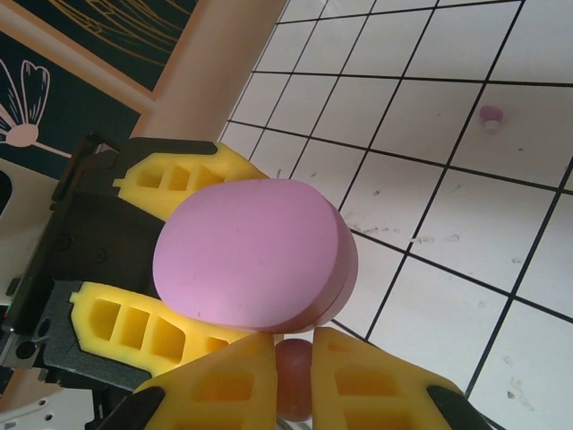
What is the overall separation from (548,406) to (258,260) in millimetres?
298

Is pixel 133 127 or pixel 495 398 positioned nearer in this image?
pixel 495 398

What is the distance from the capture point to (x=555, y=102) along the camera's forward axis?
32.4 cm

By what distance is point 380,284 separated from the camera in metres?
0.37

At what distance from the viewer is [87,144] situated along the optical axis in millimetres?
152

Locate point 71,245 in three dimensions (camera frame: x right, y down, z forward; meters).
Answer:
(-0.080, 0.010, 0.131)

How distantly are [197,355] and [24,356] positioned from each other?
7.2 cm

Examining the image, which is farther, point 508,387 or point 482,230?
point 482,230

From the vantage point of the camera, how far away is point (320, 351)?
0.08 meters

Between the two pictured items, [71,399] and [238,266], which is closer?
[238,266]

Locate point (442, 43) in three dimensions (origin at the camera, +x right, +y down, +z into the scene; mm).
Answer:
(187, -209, 418)

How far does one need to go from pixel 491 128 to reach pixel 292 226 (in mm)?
347

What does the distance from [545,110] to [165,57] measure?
56.6 centimetres

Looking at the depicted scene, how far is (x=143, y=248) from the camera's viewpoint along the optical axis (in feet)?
0.51

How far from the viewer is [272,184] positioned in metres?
0.09

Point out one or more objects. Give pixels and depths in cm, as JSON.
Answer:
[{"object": "earbud", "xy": [490, 115], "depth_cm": 34.8}]

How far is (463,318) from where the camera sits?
0.31m

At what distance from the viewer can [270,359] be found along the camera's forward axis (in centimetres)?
7.3
